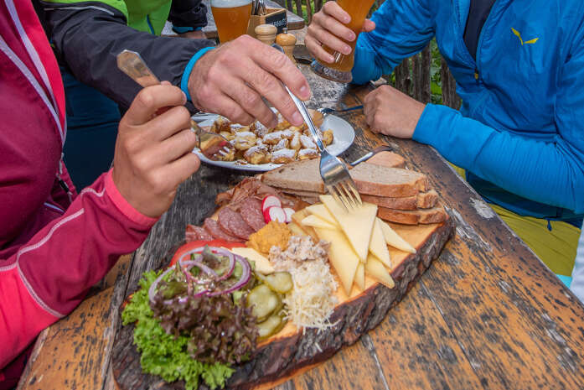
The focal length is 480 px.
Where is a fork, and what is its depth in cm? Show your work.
Pixel: (329, 161)
Edges: (272, 45), (353, 210)
Size in the image = √((353 − 272)² + (210 − 45)²) = 184 px
Actual size ≈ 20.6 cm
Distance from the camera = focal length × actual size ÷ size in the image = 480 × 20.6 ÷ 184 = 53.7 cm
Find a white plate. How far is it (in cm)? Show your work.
Pixel: (329, 122)
Edges: (193, 151), (353, 136)
Size in the image = √((353 − 193)² + (151 − 136)²) = 161 px
Actual size ≈ 24.0 cm
Distance from the camera = focal length × actual size ÷ size in the image = 480 × 24.0 ÷ 161 = 71.6 cm
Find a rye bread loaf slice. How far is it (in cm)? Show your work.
Pixel: (358, 174)
Edges: (264, 175), (426, 182)
Size in the image = √((426 − 264)² + (182 − 175)²) = 162 px
Actual size ≈ 19.7 cm
Distance from the camera = focal length × actual size ÷ size in the image = 480 × 19.7 ÷ 162 = 58.4 cm
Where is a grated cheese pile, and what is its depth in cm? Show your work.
Pixel: (307, 282)
Edges: (297, 236), (319, 330)
Size in the image = √((319 − 297)² + (330 − 236)²) = 97 px
Actual size ≈ 9.1 cm
Distance from the camera = focal length × actual size ÷ size in the image = 480 × 9.1 ÷ 97 = 45.0 cm
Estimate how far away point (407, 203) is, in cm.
54.9
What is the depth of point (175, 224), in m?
0.587
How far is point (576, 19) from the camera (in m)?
0.616
